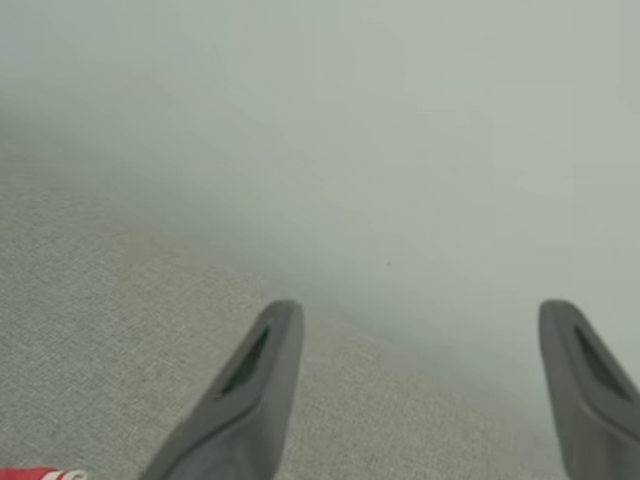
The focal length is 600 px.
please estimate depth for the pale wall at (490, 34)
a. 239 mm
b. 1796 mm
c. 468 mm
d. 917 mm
c
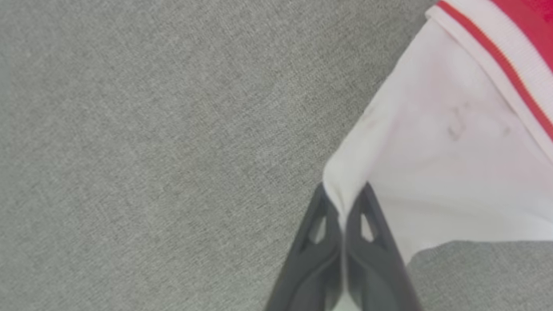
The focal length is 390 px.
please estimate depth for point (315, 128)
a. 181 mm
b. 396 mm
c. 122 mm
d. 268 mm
a
